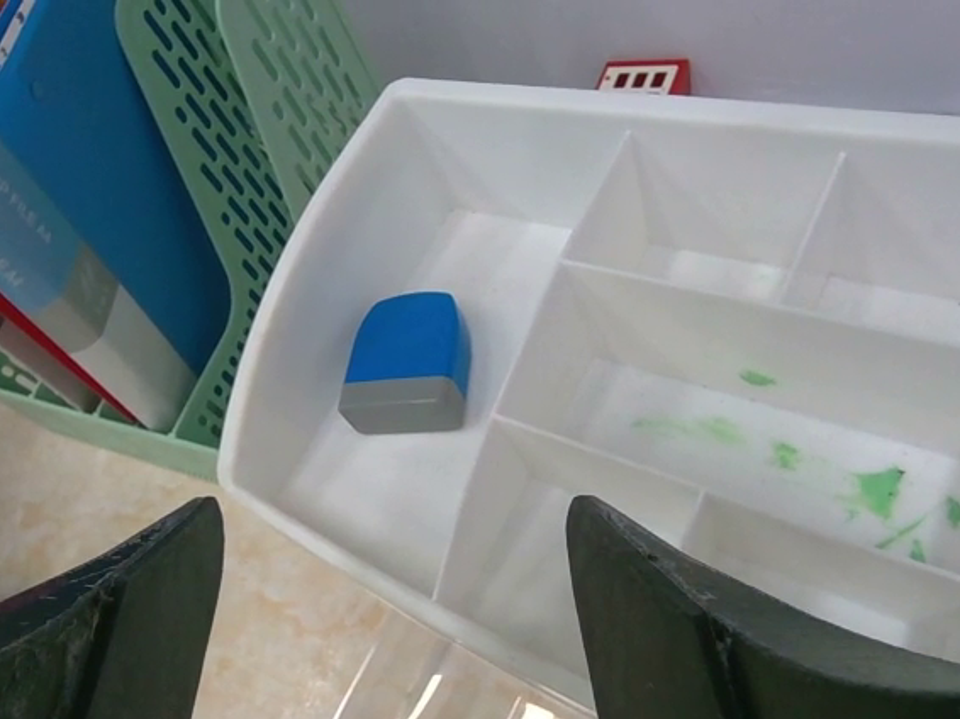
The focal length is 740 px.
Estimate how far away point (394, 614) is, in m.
0.47
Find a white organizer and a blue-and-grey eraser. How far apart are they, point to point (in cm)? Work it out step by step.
White organizer: pixel (796, 297), depth: about 20.3 cm
Blue-and-grey eraser: pixel (406, 377), depth: about 26.3 cm
Offset across the image: about 11.1 cm
Depth offset = 26.3 - 20.3 = 6.0 cm
Straight-line distance = sqrt(offset across the image^2 + depth offset^2) = sqrt(11.1^2 + 6.0^2) = 12.6 cm
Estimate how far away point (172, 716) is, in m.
0.12
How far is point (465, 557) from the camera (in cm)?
22.7
